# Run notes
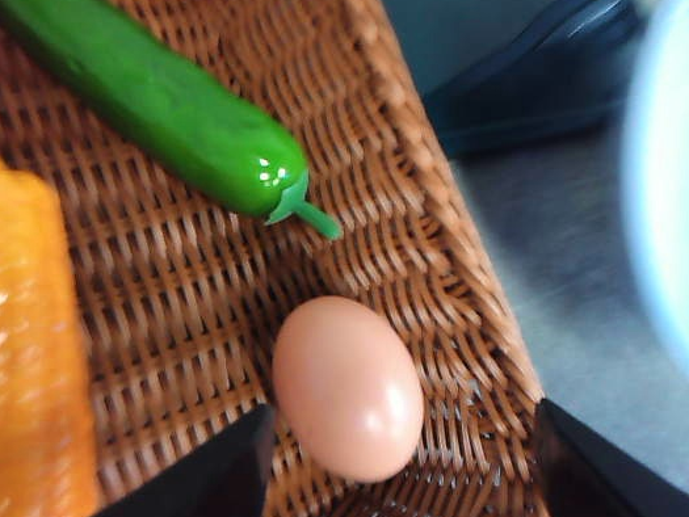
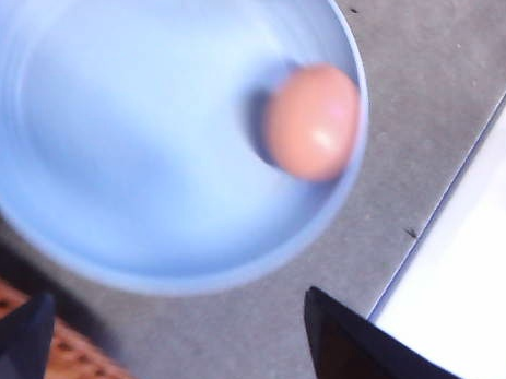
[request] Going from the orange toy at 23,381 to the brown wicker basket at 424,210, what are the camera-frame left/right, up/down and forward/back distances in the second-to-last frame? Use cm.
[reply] 9.0cm to the right, then 4.5cm up, then 6.5cm forward
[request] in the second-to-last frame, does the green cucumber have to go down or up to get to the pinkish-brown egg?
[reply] down
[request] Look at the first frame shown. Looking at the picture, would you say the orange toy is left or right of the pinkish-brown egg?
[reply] left
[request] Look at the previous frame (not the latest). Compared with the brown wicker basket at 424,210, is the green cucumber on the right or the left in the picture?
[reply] left
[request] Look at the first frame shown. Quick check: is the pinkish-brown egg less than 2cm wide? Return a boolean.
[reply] false
